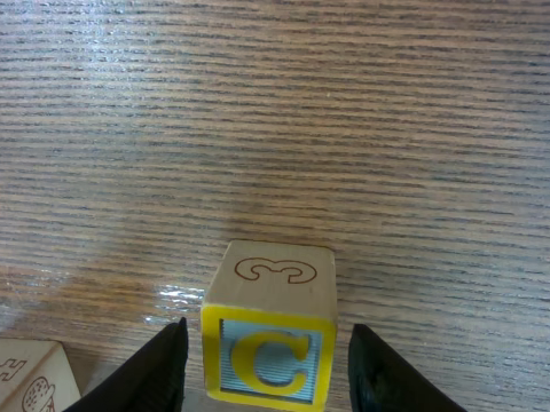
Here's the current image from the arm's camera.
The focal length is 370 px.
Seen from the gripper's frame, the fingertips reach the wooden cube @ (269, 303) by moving 0.001 m right, 0.018 m up and 0.007 m back.
